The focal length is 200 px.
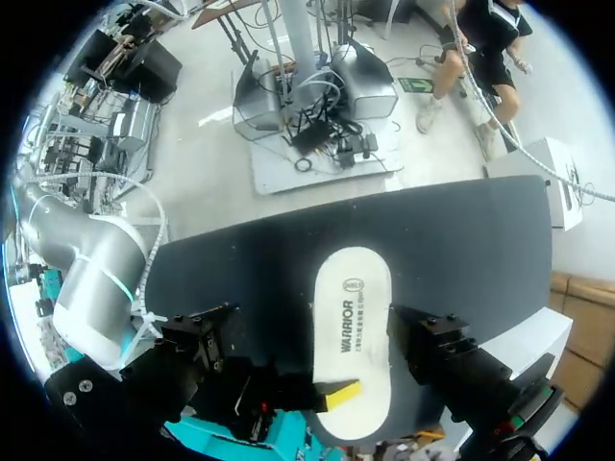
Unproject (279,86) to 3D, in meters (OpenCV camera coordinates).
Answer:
(-0.167, -0.729, 0.780)

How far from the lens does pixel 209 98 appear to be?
112.0 cm

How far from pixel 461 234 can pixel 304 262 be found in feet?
0.975

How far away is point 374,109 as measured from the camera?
0.832 metres

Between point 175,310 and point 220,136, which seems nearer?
point 175,310

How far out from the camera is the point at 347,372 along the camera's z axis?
0.159 metres

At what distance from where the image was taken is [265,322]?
35.4 cm

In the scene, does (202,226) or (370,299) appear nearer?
(370,299)

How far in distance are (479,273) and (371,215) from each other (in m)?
0.263

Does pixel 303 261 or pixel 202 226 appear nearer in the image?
pixel 303 261

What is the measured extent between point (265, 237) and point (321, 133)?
31.05 inches

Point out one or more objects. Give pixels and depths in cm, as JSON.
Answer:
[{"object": "insole", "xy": [352, 323], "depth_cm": 16.1}]

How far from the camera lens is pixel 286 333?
350 mm

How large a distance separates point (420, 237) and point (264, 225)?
0.888 feet

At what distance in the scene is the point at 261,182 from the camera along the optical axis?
3.328 ft

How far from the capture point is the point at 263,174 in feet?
3.315

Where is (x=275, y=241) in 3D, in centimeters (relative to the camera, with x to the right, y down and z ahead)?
(-6.5, 0.8, 34.4)

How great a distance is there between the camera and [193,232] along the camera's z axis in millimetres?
1160
